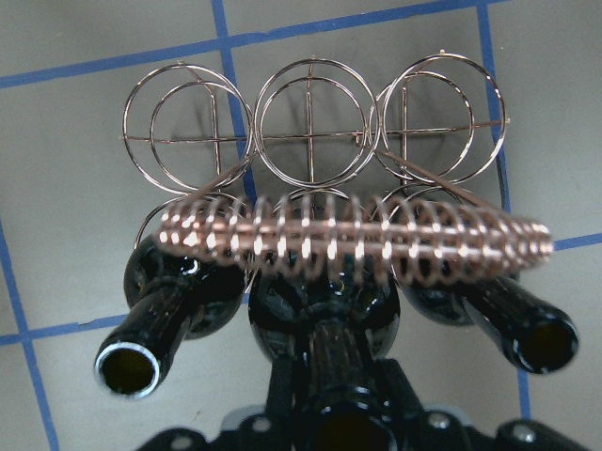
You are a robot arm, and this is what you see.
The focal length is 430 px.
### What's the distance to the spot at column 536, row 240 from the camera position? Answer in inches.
3.9

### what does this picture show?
a wire rack with a coiled handle holding dark glass bottles on a tiled surface, seen from above with a gripper at the bottom edge.

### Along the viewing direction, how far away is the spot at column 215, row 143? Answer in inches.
15.8

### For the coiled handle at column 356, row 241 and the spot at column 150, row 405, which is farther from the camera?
spot at column 150, row 405

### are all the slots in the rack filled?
no, the far row of slots is empty.

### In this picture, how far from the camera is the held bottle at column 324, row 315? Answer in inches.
6.6

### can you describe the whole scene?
a coppery metal wire rack with round slots and a spiral handle stands on pale grey tiles with blue lines between them. three dark bottles are in the near row, while the three slots in the far row are empty. a black gripper comes in from the bottom edge, around the neck of the middle bottle.

